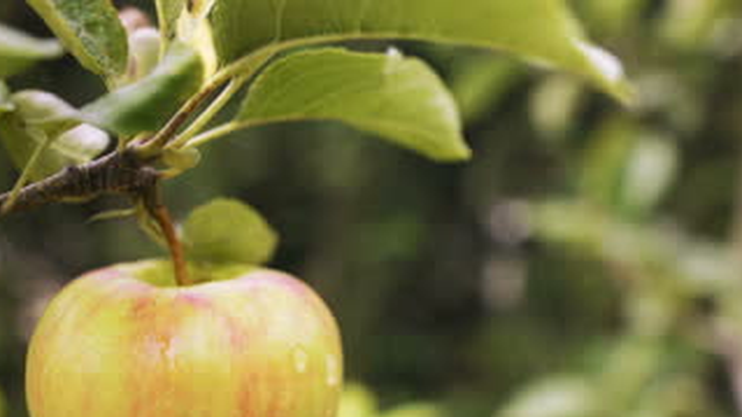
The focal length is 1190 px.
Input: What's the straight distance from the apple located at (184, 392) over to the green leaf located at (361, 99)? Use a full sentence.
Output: The actual distance between the apple located at (184, 392) and the green leaf located at (361, 99) is close to 0.080 m.
